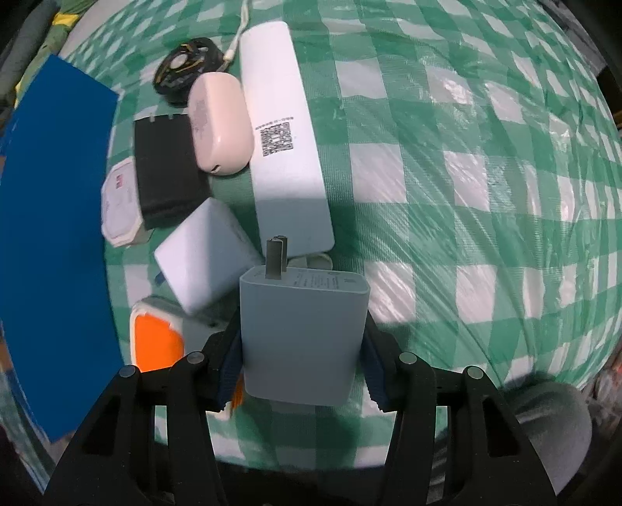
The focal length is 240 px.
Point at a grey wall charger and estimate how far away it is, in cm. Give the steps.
Location: (301, 335)
Edge pixels: (240, 312), (363, 332)
Apparent size = sqrt((363 - 240)^2 + (332 - 312)^2) = 125 px
Actual size ≈ 5.1 cm
Distance = focal length * actual size / apparent size = 240 * 5.1 / 125 = 9.8 cm
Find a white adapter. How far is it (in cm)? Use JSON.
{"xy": [206, 253], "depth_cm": 12.0}
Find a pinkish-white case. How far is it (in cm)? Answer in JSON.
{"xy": [220, 123], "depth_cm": 11.1}
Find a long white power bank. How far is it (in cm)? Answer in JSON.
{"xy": [284, 148], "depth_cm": 12.4}
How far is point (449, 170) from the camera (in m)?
0.12
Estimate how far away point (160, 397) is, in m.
0.06
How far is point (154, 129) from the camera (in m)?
0.11
